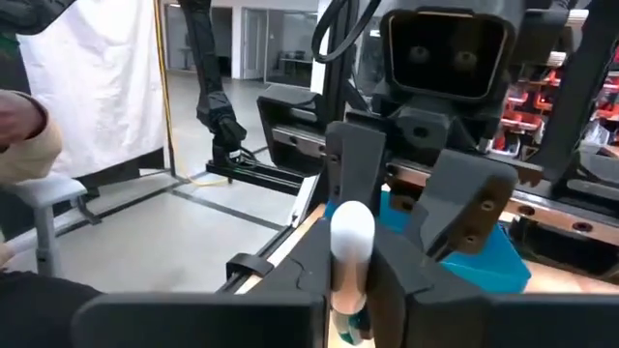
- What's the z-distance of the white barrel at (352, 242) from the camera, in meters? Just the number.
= 0.080
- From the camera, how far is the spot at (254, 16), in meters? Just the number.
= 4.961
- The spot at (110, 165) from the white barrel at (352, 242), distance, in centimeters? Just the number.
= 248.6
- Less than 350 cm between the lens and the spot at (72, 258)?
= Yes
